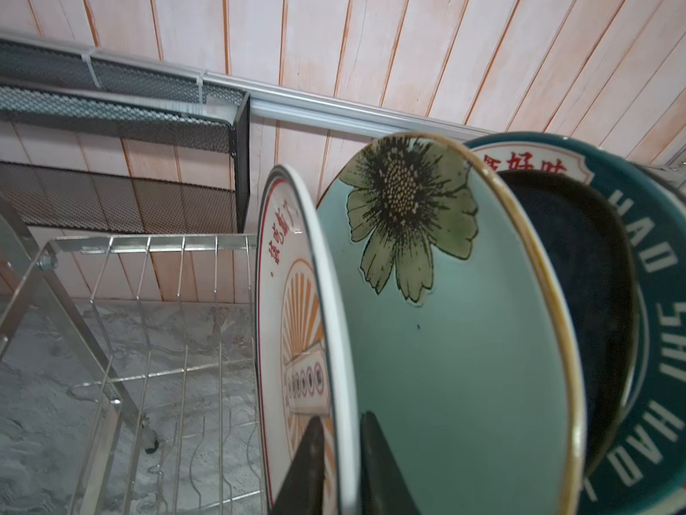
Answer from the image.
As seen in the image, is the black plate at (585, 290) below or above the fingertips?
Above

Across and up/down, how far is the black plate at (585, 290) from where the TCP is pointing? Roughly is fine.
Right 11 cm, then up 2 cm

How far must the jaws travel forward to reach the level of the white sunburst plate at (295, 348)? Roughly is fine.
6 cm

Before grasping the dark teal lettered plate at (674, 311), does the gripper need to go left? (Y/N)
N

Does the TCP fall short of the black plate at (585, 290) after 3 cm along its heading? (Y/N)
Y

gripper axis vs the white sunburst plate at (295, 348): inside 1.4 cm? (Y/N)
N

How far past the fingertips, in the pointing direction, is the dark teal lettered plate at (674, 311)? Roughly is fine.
3 cm

